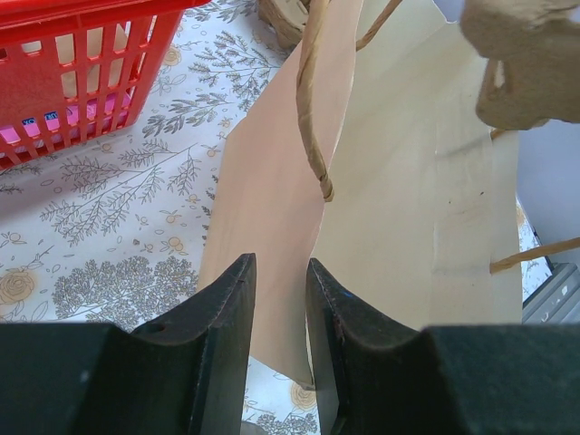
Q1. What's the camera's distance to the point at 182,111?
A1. 398 mm.

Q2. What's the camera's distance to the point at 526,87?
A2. 109 mm.

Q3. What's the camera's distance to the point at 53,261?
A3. 326 mm.

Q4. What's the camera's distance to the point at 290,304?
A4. 155 mm.

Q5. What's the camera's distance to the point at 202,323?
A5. 78 mm.

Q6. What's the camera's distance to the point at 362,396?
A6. 57 mm.

